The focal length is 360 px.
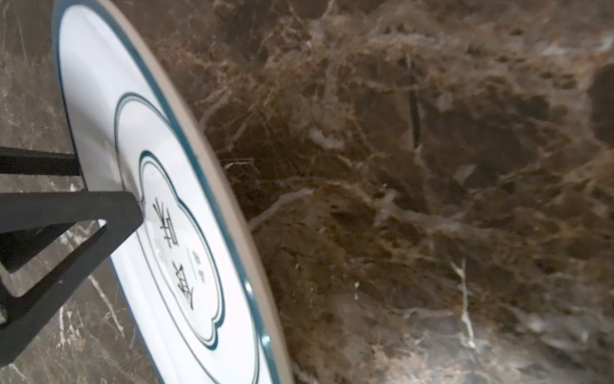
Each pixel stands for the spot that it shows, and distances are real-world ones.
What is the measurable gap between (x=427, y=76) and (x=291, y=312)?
0.095 meters

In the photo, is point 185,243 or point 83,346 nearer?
point 185,243

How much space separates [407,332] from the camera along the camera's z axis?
118 mm

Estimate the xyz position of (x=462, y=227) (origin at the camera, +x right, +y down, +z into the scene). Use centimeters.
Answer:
(4.6, 1.0, 10.8)

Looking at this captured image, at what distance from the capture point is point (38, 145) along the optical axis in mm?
271

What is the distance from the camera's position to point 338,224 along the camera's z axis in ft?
0.431

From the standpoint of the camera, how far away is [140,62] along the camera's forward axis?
0.333ft

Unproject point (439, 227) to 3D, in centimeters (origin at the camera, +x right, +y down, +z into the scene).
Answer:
(4.1, 1.1, 11.2)

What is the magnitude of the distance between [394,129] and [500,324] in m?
0.064

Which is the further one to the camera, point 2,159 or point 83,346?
point 83,346

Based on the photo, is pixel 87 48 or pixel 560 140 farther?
pixel 87 48

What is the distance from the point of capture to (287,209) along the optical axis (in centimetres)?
14.4

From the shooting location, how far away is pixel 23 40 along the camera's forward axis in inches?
10.65

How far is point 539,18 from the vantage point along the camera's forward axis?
0.097m

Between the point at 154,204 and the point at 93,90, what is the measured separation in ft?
0.148

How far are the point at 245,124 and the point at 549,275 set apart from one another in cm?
11.8

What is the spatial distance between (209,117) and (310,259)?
7.7cm

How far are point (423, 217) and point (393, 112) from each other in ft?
0.108

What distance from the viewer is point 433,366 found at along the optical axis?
0.374 ft

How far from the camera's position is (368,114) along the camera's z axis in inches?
4.86

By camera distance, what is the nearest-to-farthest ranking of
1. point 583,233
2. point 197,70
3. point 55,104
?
1. point 583,233
2. point 197,70
3. point 55,104

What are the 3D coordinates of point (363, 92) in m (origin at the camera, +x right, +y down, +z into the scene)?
(0.019, -0.030, 0.124)

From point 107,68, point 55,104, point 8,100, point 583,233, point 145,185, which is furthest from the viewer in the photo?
point 8,100
